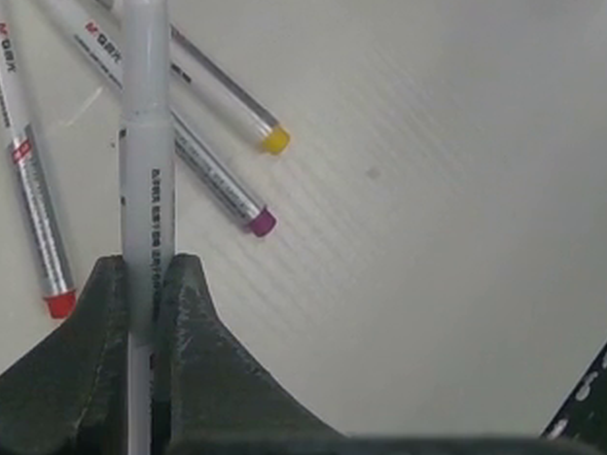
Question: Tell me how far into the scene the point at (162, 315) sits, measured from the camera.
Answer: It's 12 centimetres away.

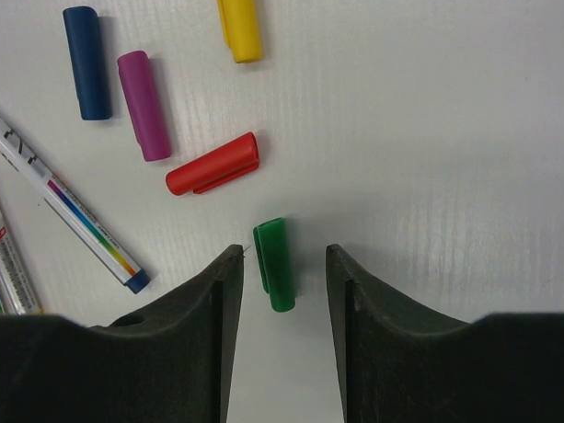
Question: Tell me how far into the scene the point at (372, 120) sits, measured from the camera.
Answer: It's 14 centimetres away.

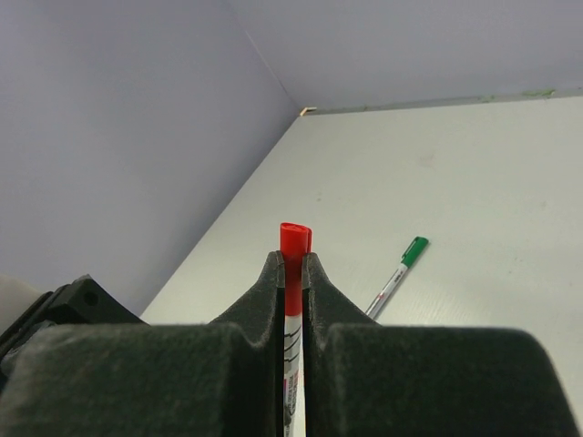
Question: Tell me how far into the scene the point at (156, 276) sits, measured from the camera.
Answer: It's 71 centimetres away.

